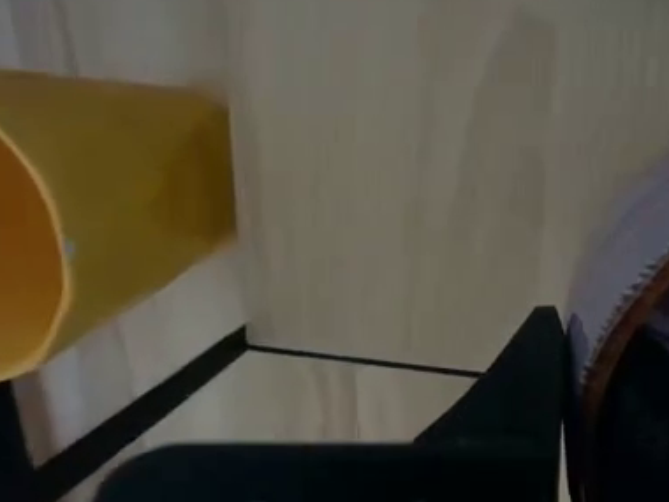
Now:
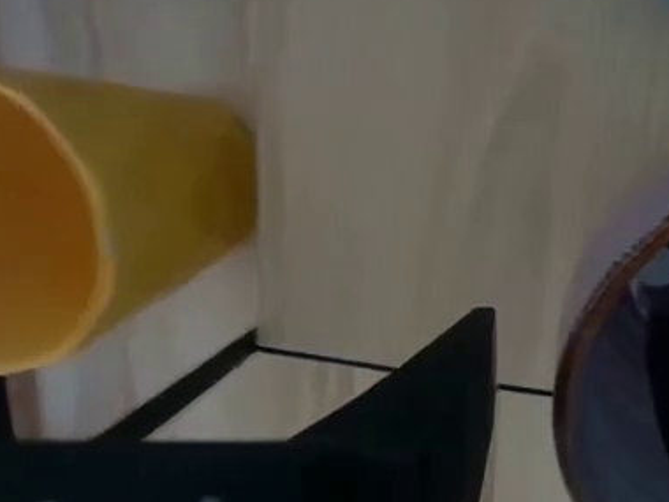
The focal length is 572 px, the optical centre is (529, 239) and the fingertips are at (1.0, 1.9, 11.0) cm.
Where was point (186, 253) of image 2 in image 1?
[158, 253]
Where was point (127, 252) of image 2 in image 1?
[87, 256]
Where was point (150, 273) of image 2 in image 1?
[118, 278]
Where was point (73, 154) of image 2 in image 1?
[23, 158]
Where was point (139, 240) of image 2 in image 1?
[101, 243]
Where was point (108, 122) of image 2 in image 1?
[63, 119]
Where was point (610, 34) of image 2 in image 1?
out of view
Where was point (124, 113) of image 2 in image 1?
[83, 108]
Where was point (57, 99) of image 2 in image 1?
[8, 99]
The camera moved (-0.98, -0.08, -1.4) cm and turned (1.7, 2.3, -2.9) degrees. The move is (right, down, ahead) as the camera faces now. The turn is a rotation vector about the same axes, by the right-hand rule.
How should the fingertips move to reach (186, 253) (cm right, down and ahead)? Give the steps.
Match in image 1: (158, 253)
Lens distortion: small
Without the rotation = (158, 253) rotated by (-1.7, -2.3, 2.9) degrees = (124, 251)
Parallax in x = 124 - 186 = -62 px
Pixels from centre = 124 - 529 = -405 px
Depth = (focal length * move right - pixels from centre * move ahead) / parallax = (572 * (-0.98) - (-405) * (-1.4)) / (-62) = (-560.56 - 567) / (-62) = -1127.56 / (-62) = 18.2 cm
Right of the camera ~ -11.1 cm
Down from the camera ~ 0.4 cm
From the fingertips = (right, down, depth) - fingertips = (-11.1, 0.4, 18.2) - (1.0, 1.9, 11.0) = (-12.1, -1.5, 7.2) cm
Is that point where the fingertips would close? no
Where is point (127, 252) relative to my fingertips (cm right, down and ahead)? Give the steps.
Match in image 1: (87, 256)
Lens distortion: small
Without the rotation = (87, 256) rotated by (-1.7, -2.3, 2.9) degrees = (48, 250)
Parallax in x = 48 - 127 = -79 px
Pixels from centre = 48 - 529 = -481 px
Depth = (focal length * move right - pixels from centre * move ahead) / parallax = (572 * (-0.98) - (-481) * (-1.4)) / (-79) = (-560.56 - 673.4) / (-79) = -1233.96 / (-79) = 15.6 cm
Right of the camera = (x - centre x) * depth / focal length = (127 - 529) * 15.6 / 572 = -11.0 cm
Down from the camera = (y - centre y) * depth / focal length = (252 - 239) * 15.6 / 572 = 0.4 cm
From the fingertips = (right, down, depth) - fingertips = (-11.0, 0.4, 15.6) - (1.0, 1.9, 11.0) = (-12.0, -1.5, 4.6) cm
Is that point where the fingertips would close? no
